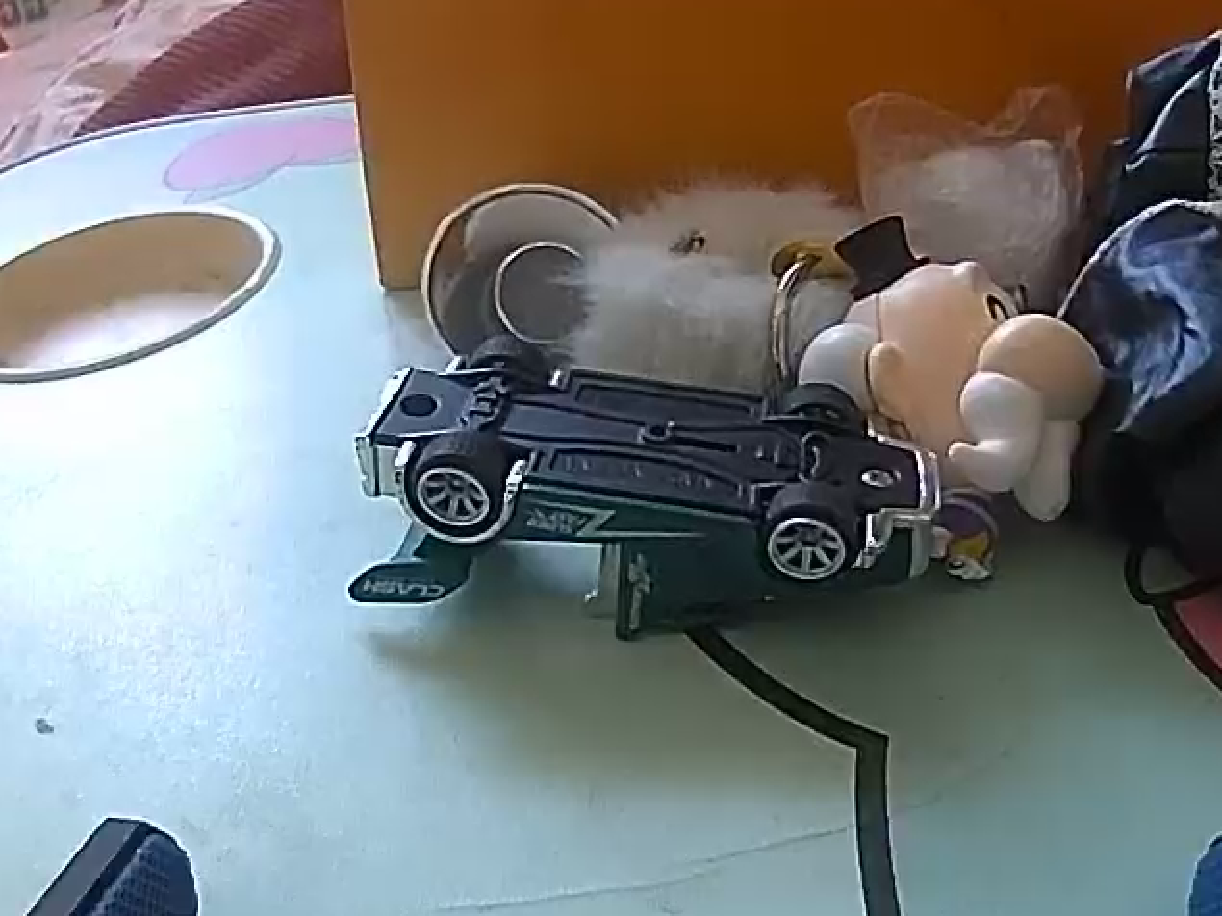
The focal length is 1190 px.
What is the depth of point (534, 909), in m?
0.116
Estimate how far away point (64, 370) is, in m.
0.203
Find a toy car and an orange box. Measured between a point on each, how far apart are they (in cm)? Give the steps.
Toy car: at (763, 497), depth ≈ 13.5 cm
Orange box: at (612, 27), depth ≈ 19.4 cm
Gap in the image plane ≈ 8.4 cm
Depth gap = 19.4 − 13.5 = 5.9 cm
Distance = √(gap in the image plane² + depth gap²) = √(8.4² + 5.9²) = 10.3 cm
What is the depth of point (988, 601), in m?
0.153
